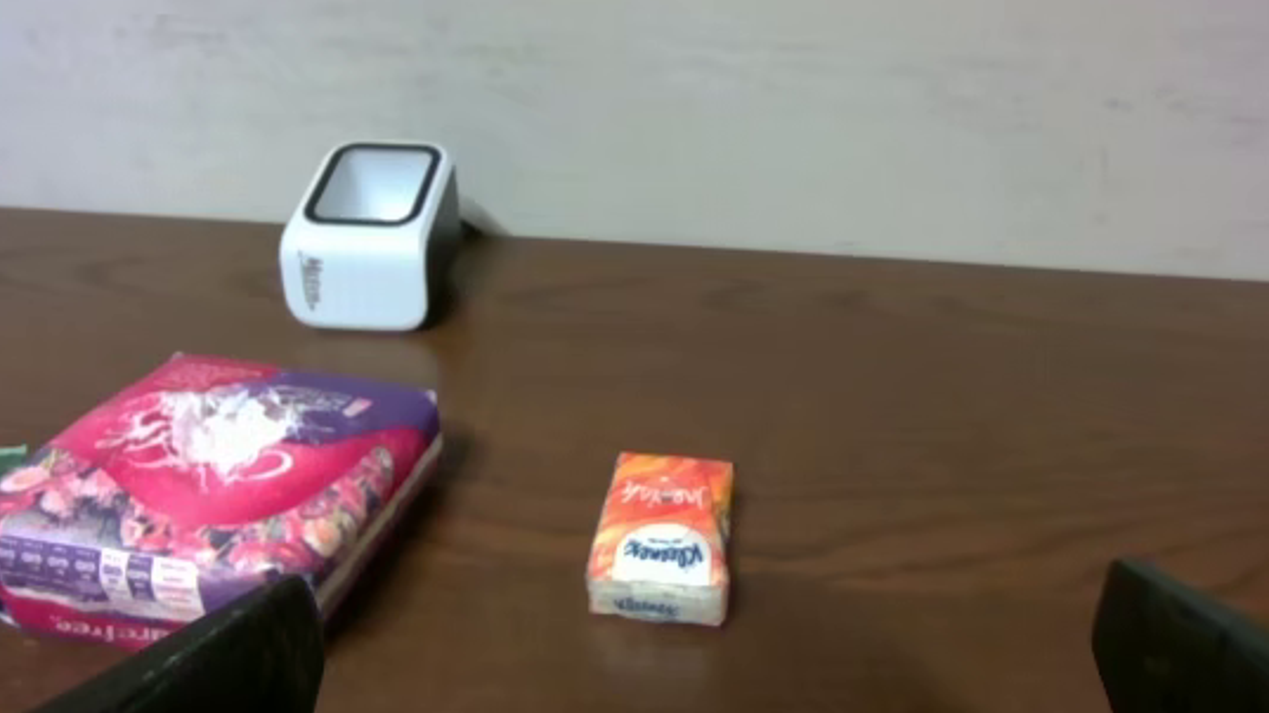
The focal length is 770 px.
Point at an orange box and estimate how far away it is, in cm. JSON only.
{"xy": [658, 567], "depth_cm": 28.6}
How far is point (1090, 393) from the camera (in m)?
0.46
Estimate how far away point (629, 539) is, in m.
0.29
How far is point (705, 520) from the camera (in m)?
0.30
